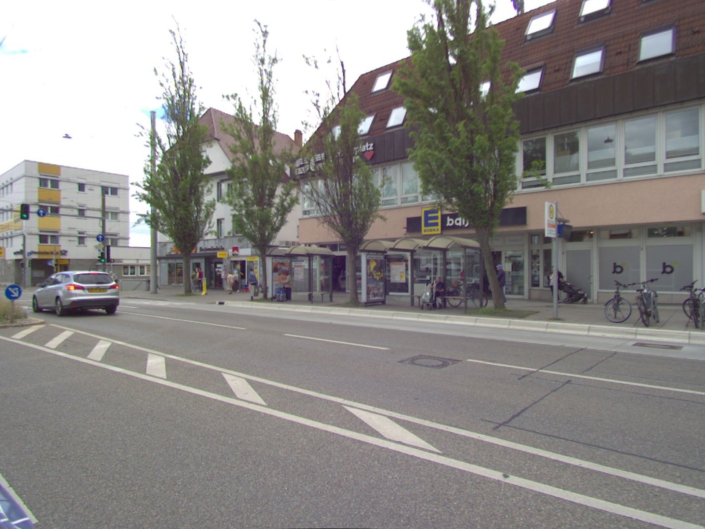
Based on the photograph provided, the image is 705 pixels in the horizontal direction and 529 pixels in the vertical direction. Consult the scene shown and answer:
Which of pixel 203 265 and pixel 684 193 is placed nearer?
pixel 684 193

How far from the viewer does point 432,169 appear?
47.2ft

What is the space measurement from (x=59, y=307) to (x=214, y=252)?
2218 centimetres

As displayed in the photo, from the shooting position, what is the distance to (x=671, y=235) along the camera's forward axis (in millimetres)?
17149

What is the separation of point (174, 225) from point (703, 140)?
87.3 feet

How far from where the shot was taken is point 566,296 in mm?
19361

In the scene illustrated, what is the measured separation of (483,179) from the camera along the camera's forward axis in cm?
1436

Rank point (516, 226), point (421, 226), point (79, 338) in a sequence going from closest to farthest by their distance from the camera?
1. point (79, 338)
2. point (516, 226)
3. point (421, 226)

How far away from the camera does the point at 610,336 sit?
11.1 m

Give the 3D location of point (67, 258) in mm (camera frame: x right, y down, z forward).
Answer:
(-36414, -727, 54639)

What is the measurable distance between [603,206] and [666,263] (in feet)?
10.1

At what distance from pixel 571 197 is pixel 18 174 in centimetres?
6232

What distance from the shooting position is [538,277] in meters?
20.9

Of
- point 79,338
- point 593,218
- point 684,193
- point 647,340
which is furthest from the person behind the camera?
point 593,218

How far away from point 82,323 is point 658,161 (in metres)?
20.0

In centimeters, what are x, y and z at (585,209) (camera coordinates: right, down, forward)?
(919, -213, 1779)

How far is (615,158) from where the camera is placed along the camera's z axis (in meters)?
17.3

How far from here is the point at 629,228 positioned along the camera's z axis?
706 inches

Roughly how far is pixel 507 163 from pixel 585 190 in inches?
212

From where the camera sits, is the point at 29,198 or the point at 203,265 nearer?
the point at 203,265

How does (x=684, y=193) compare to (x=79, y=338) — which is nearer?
(x=79, y=338)

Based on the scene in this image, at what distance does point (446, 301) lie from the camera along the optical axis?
17.5m

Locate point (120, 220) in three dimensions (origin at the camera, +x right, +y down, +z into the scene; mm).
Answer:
(-32318, -5924, 59687)
